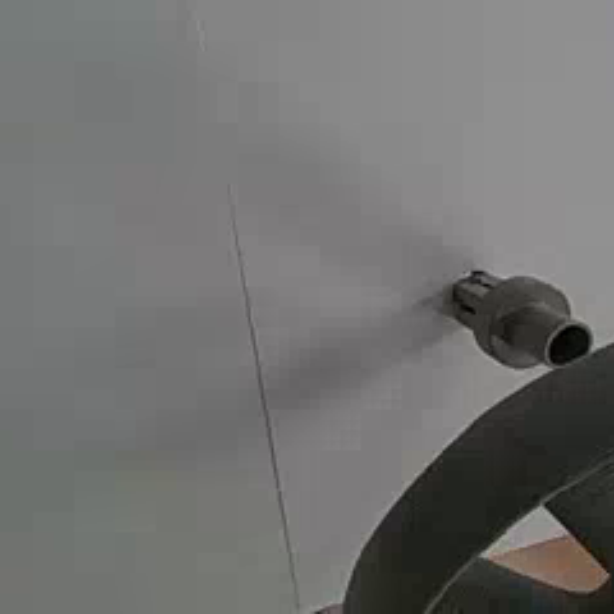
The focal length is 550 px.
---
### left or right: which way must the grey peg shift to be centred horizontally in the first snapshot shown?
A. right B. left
B.

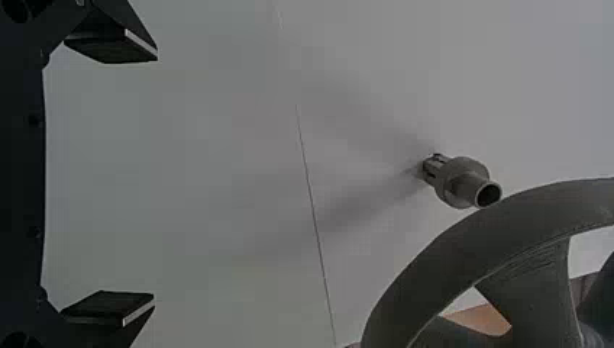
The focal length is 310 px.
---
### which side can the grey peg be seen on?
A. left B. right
B.

